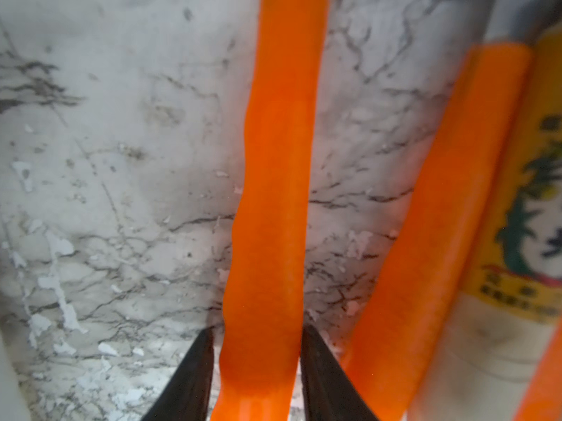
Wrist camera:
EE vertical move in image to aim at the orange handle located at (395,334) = up
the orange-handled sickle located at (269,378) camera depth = 0.080 metres
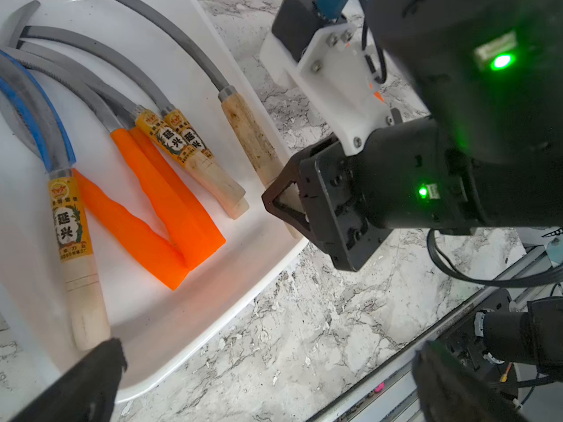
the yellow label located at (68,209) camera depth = 0.243 metres
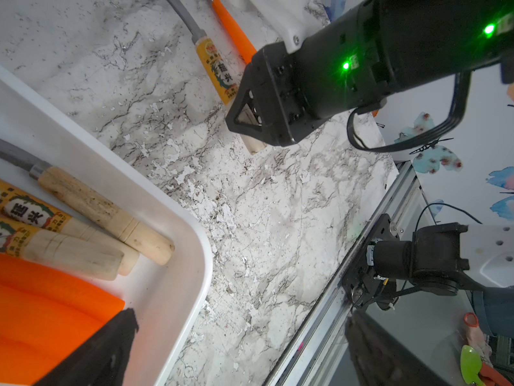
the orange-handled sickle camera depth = 0.313 metres
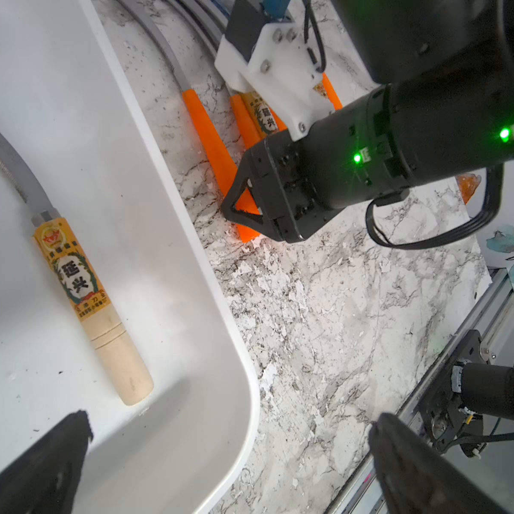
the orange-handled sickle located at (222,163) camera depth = 0.274 metres
